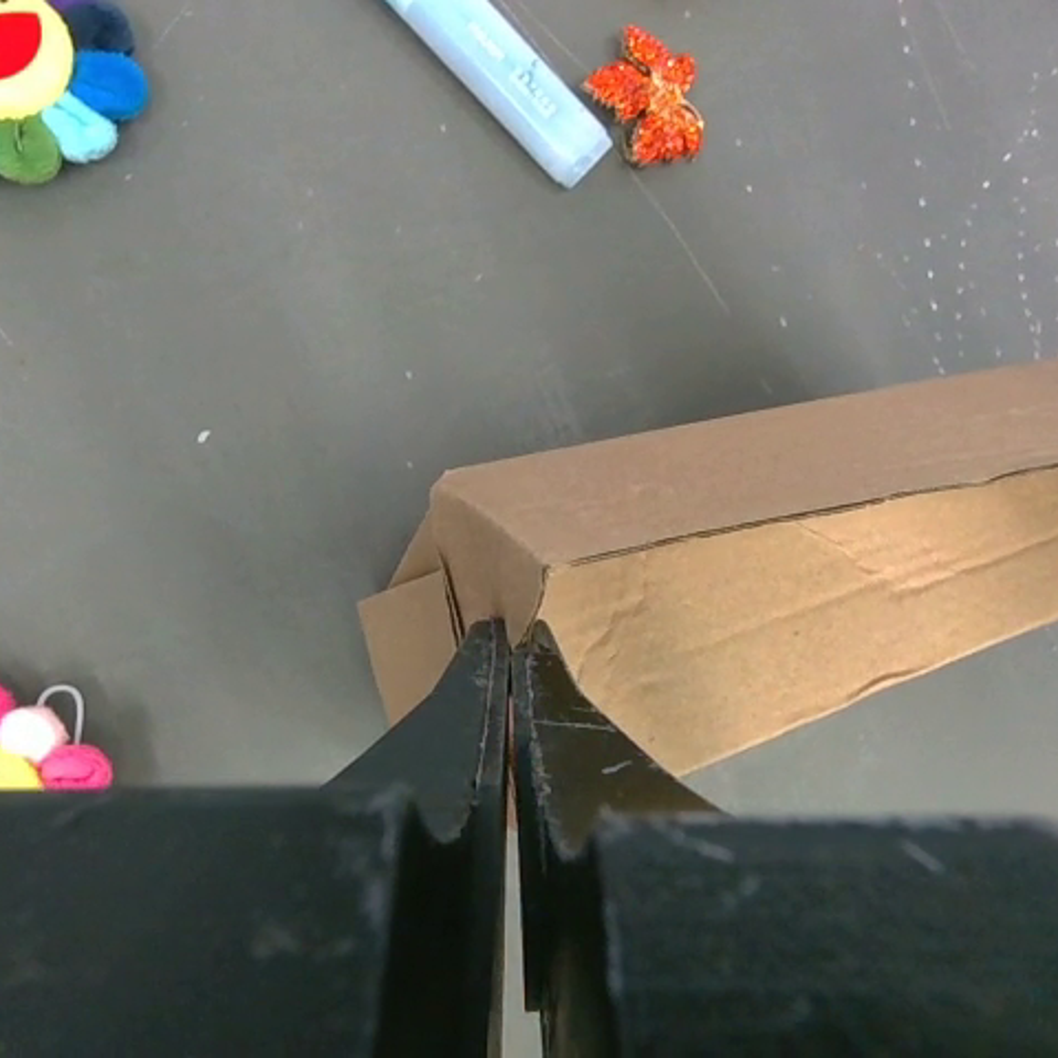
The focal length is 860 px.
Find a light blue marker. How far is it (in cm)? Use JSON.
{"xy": [523, 87], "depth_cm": 26.4}
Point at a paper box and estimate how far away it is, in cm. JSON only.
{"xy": [739, 574], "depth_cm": 17.9}
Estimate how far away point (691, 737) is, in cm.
17.2
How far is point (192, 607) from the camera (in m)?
0.246
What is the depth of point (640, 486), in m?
0.148
